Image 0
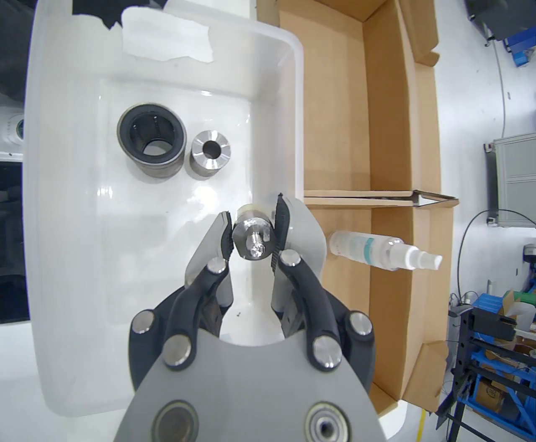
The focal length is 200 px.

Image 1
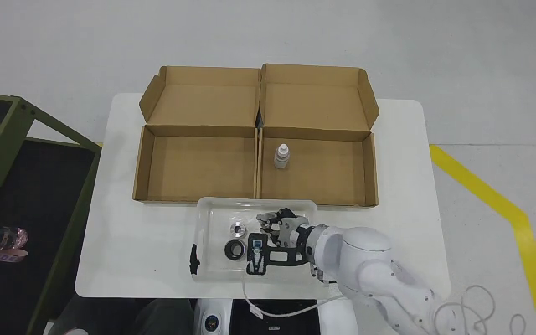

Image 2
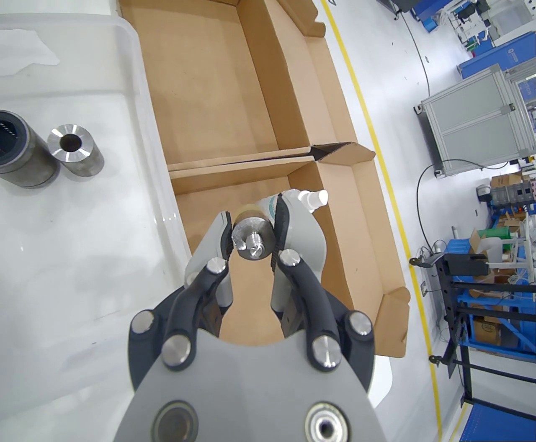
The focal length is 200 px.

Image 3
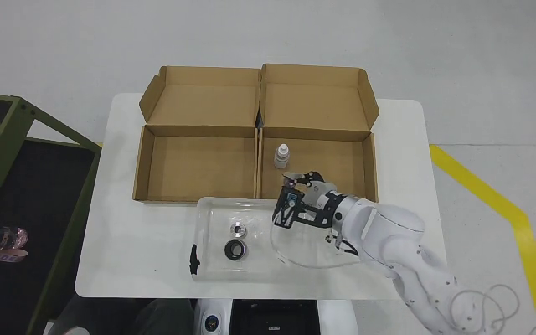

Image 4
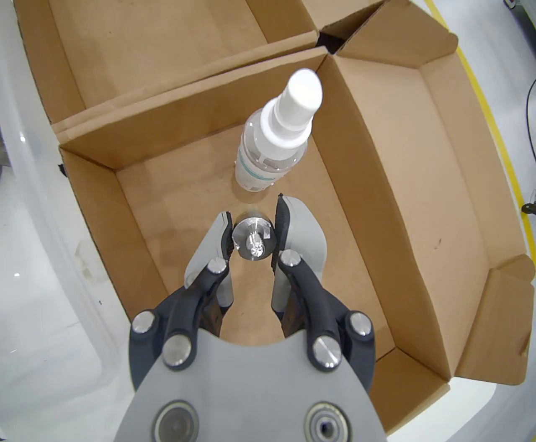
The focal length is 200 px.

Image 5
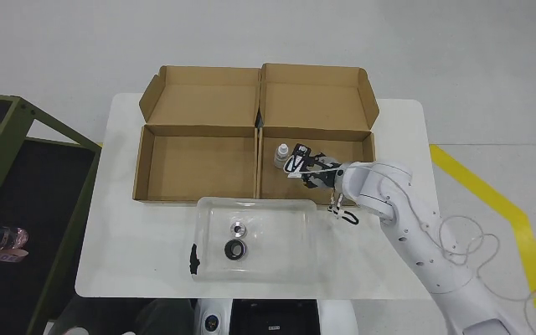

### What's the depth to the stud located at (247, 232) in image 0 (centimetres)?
That's 11.0cm.

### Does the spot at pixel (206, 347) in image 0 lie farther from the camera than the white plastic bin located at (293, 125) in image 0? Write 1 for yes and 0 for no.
0

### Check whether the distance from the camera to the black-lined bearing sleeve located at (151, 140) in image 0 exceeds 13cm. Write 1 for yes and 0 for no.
1

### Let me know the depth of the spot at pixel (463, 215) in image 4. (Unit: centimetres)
24.1cm, roughly.

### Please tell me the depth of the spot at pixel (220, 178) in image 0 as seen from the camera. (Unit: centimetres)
25.0cm, roughly.

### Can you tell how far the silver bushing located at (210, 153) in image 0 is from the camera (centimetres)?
About 20.8cm from the camera.

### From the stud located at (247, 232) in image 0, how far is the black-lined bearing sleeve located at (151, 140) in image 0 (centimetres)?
17.6cm

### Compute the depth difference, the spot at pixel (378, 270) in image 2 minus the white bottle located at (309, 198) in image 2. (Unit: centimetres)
It's 25.3cm farther away.

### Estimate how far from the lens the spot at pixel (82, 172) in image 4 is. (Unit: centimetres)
That's 14.0cm.

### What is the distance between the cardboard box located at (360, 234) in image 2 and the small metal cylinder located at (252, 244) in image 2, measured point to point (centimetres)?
They're about 36.2cm apart.

